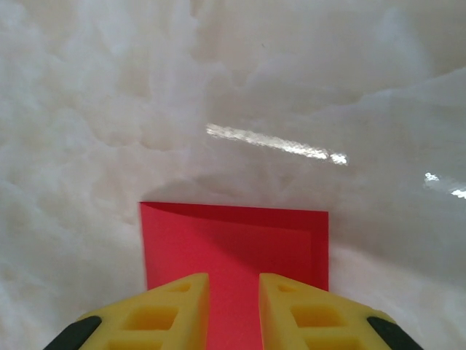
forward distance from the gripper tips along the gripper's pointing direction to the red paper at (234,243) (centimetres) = 3.4
